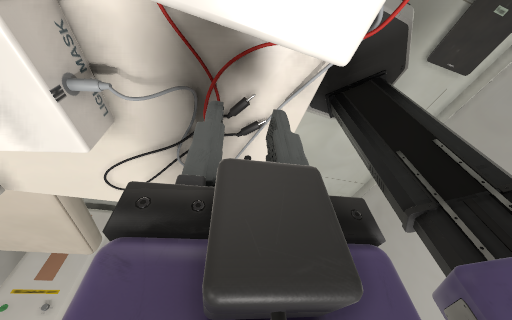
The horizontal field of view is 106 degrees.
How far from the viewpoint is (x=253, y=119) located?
28.6 centimetres

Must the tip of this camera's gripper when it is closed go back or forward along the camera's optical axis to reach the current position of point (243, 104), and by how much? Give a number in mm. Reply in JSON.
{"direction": "forward", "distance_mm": 100}

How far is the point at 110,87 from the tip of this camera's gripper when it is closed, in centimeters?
15.7

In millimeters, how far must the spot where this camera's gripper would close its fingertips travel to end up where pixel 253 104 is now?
123

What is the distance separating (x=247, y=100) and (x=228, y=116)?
35 millimetres

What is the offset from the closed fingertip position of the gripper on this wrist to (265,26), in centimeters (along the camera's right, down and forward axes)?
(1.3, -4.7, -4.1)

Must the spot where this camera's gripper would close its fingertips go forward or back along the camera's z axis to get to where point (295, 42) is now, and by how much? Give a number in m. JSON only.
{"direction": "back", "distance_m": 0.034}

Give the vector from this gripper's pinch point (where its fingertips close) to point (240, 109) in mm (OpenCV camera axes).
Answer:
(-13, -36, 105)

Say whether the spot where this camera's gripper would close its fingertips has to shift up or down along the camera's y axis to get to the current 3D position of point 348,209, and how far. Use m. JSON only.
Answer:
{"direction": "down", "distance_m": 0.051}

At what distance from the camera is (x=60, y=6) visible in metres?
0.187

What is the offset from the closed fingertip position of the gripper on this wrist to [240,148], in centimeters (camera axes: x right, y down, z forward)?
(-1.8, 1.2, 16.8)

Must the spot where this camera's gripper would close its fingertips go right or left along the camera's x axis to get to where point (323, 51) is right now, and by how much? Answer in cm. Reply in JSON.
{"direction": "right", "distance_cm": 5.1}

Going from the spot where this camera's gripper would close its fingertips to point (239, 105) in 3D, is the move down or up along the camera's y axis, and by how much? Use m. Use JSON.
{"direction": "up", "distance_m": 0.041}

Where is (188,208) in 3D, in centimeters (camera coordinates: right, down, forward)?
(-2.3, 1.6, 6.6)

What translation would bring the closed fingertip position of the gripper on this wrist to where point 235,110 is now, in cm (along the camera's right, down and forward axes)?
(-2.0, -3.5, 10.6)

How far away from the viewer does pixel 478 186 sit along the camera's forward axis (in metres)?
0.420

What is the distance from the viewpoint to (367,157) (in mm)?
604

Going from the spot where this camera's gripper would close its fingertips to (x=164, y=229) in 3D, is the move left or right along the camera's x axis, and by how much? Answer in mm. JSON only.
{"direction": "left", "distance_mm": 20}
